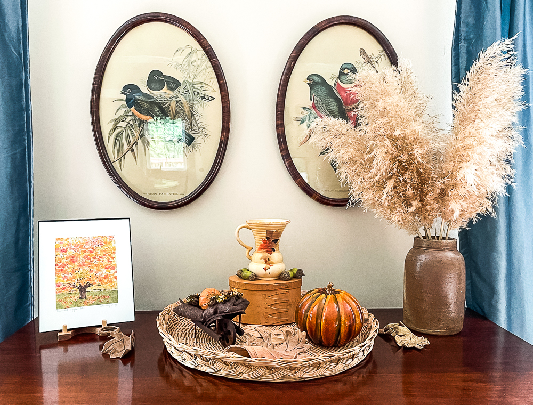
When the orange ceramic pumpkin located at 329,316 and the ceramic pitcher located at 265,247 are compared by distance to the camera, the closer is the orange ceramic pumpkin.
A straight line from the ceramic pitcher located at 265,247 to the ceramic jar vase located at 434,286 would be 0.44 metres long.
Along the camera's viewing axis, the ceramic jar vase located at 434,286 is 1.21 metres out.
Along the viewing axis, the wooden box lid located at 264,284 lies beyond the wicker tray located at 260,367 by 0.23 metres.
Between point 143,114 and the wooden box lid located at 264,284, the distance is 0.62 metres.
